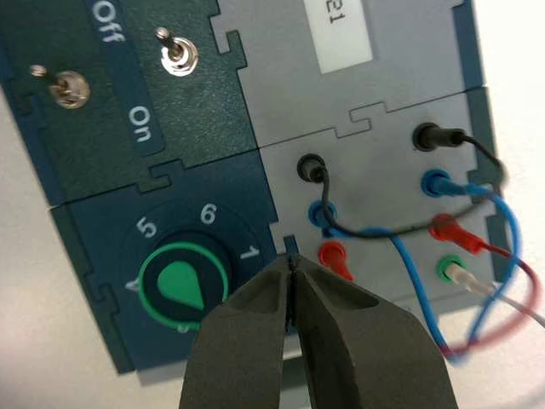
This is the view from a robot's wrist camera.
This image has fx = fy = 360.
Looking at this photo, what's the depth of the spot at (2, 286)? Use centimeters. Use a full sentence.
In camera coordinates, the spot at (2, 286) has a depth of 28.2 cm.
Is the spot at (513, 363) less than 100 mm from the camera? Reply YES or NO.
NO
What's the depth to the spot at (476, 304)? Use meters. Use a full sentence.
The spot at (476, 304) is at a depth of 0.191 m.
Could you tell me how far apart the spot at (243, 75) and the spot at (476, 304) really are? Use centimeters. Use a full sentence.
As the crow flies, the spot at (243, 75) to the spot at (476, 304) is 16.6 cm.
